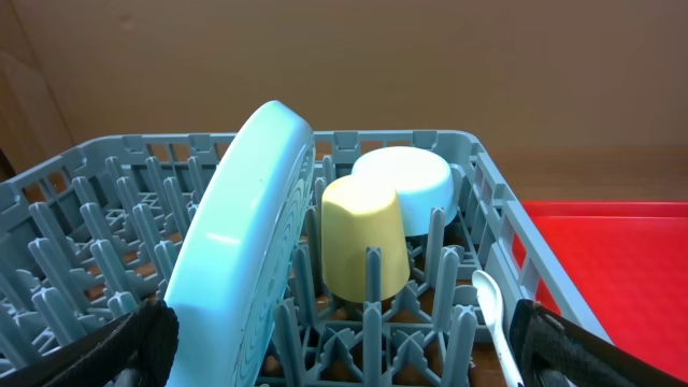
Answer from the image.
finger alignment to the plate seen at (247, 247) = 0.029 metres to the left; 0.009 metres up
the plate seen at (247, 247) approach depth from fingertips = 0.020 metres
